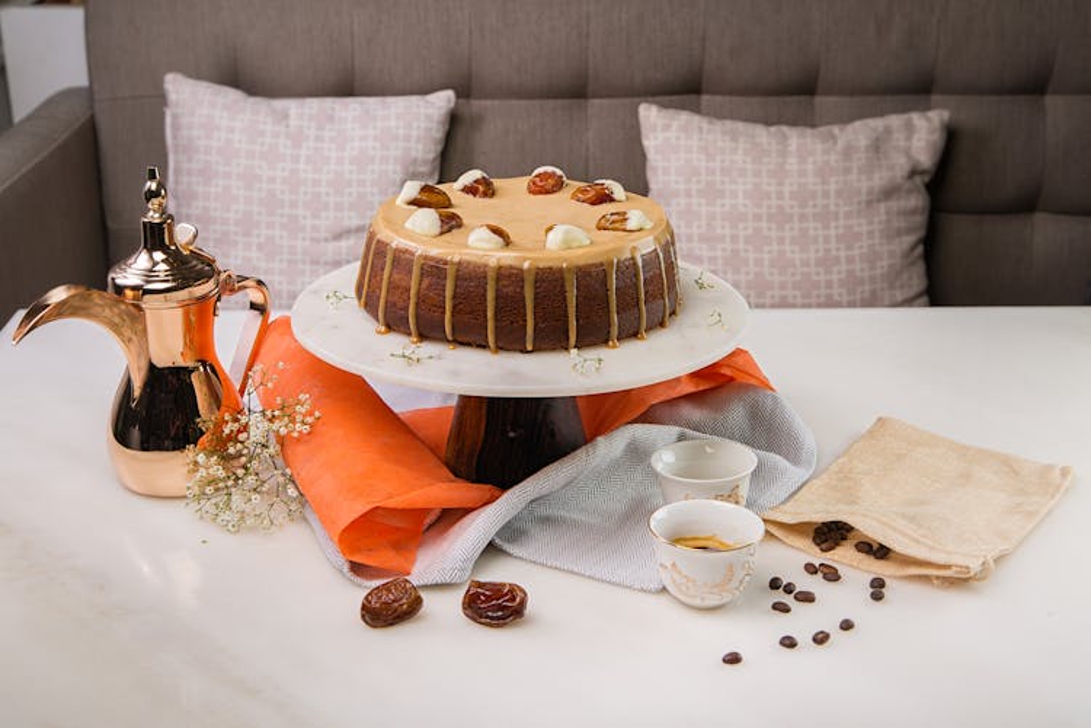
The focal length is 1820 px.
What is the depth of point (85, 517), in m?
1.318
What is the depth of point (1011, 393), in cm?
154.4
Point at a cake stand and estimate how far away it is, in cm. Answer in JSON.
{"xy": [518, 382], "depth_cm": 128.3}
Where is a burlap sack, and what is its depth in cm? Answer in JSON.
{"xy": [921, 503], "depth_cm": 133.0}
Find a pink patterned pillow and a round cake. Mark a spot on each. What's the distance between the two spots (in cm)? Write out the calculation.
Pink patterned pillow: at (799, 203), depth ≈ 213.0 cm
Round cake: at (520, 264), depth ≈ 132.8 cm
Offset across the image ≈ 33.7 cm
Depth offset = 213.0 − 132.8 = 80.2 cm
Straight-line distance = √(offset across the image² + depth offset²) = √(33.7² + 80.2²) = 87.0 cm
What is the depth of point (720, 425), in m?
1.446
